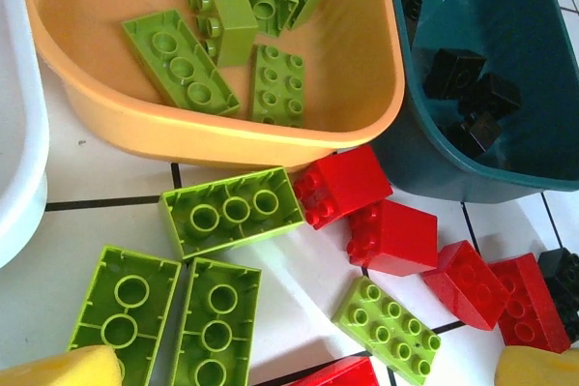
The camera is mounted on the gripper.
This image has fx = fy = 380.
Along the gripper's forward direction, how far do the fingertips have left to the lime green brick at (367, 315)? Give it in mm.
93 millimetres.

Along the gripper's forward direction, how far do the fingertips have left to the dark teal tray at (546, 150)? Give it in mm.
209 millimetres.

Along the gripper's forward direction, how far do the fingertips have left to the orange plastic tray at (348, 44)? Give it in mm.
185 millimetres.

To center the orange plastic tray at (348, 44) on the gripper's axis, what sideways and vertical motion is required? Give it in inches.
1.0 inches right / 2.7 inches up.

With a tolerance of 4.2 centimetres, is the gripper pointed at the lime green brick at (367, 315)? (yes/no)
No.

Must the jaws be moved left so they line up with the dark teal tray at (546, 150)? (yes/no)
No.

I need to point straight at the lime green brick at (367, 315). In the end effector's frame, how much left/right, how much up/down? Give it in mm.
34 millimetres right / 62 millimetres down.

